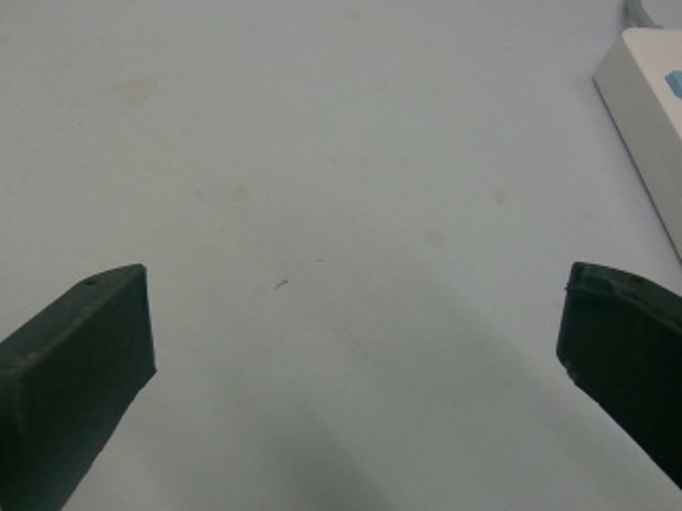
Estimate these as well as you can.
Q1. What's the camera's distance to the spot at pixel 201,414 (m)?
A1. Depth: 0.155 metres.

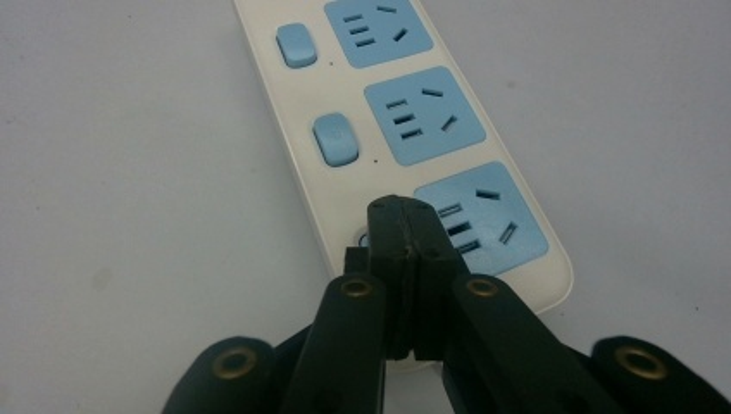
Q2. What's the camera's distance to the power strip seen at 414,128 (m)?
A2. Depth: 0.129 metres.

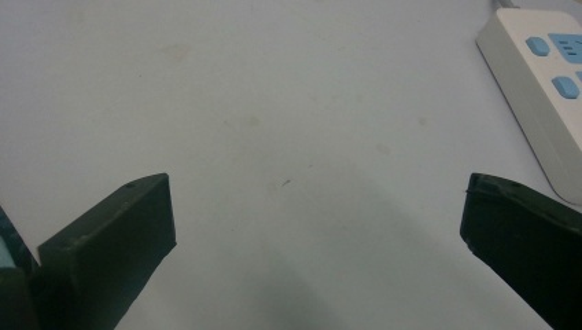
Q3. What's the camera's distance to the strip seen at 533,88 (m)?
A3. Depth: 0.209 metres.

